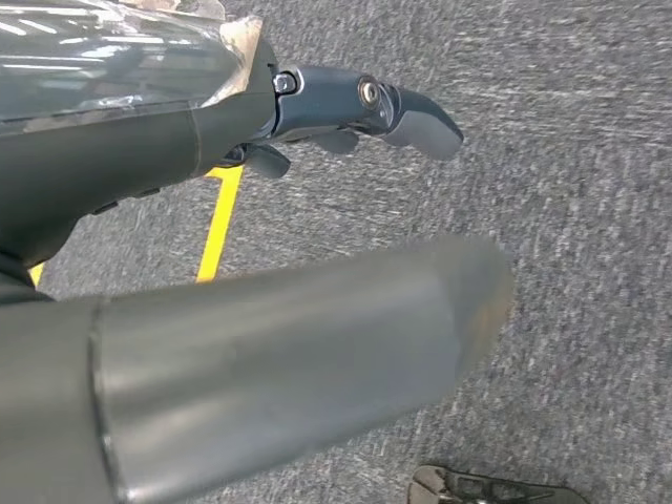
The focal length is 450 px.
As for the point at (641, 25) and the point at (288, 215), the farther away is the point at (288, 215).
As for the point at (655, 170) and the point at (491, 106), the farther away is the point at (491, 106).
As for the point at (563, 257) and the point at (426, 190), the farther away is the point at (426, 190).
